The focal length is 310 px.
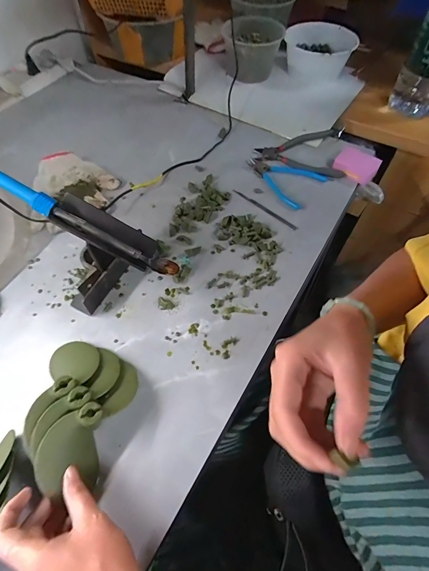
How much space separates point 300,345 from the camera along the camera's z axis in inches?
9.47

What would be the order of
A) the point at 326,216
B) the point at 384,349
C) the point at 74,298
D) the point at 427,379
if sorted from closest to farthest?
the point at 427,379
the point at 384,349
the point at 74,298
the point at 326,216

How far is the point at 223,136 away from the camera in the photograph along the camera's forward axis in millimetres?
684

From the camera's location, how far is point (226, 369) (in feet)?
1.327

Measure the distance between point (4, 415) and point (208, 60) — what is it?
3.095 feet

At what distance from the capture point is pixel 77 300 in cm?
46.2

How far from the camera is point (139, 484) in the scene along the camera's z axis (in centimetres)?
33.6

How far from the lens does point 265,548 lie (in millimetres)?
400

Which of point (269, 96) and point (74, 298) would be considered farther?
point (269, 96)

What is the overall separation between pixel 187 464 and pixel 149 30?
3.187 feet

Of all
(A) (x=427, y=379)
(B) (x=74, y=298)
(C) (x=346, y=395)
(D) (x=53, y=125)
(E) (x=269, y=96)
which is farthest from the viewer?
(D) (x=53, y=125)

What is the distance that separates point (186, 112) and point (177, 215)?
359 millimetres

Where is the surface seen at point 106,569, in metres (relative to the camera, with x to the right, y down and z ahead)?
(-0.086, 0.227, 0.246)

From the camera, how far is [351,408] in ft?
0.663

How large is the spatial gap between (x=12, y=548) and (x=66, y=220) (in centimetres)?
33.8

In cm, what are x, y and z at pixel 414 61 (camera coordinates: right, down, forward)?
(41.3, -46.2, 64.2)

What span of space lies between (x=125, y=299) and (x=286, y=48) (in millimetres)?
812

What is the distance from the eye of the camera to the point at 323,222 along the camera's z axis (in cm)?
54.0

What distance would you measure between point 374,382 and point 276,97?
26.74 inches

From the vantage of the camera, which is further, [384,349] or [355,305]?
[384,349]

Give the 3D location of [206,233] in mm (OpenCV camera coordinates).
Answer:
(-13, -88, 529)

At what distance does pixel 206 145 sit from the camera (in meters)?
0.695
